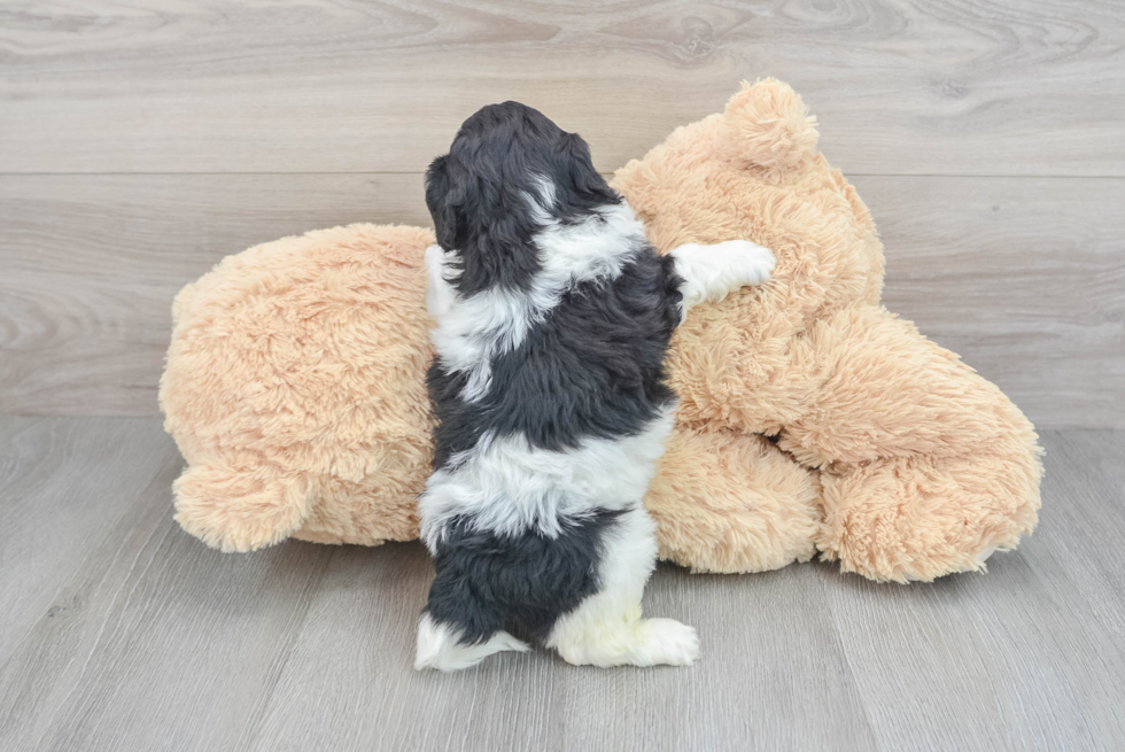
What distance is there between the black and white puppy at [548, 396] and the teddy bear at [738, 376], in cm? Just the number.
14.6
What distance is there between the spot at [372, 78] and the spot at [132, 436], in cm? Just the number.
39.1
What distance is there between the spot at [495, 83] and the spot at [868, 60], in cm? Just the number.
27.9
